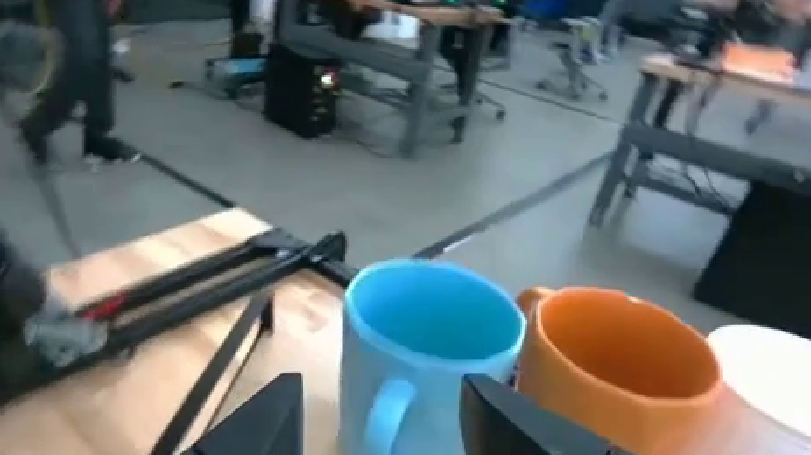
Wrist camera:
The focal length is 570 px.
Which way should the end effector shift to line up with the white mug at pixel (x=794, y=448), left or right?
Right.
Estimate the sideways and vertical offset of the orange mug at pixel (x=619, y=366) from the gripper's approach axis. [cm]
13.9 centimetres right and 8.5 centimetres down.
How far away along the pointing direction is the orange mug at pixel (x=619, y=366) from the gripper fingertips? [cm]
17.9 centimetres.
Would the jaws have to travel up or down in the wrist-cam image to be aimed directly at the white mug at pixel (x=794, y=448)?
Down.
